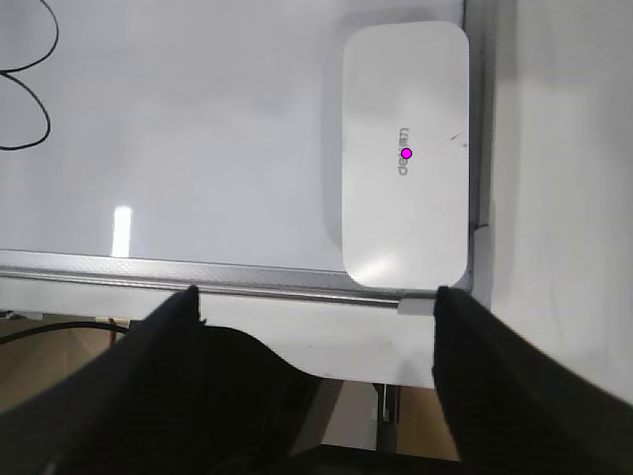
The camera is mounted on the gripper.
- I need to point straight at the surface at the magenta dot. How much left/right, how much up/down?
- 1.9 inches to the right, 0.2 inches up
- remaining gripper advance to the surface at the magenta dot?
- 5.0 inches
